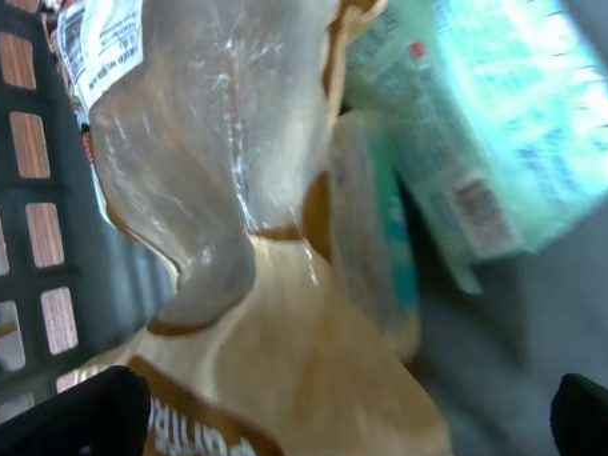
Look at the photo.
<question>Which way should I jog the tool to line it up with the green packet @ column 480, row 72, left or right?</question>
<answer>Right.</answer>
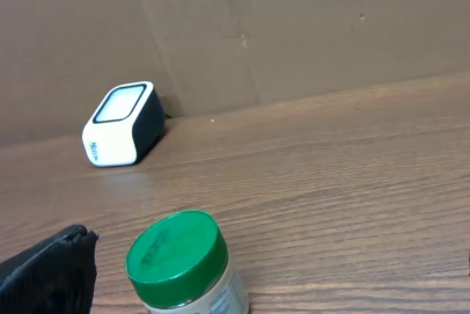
<question>Which way should I jog the tool to line it up with the round green lid @ column 177, row 254, left or right?</question>
<answer>Left.</answer>
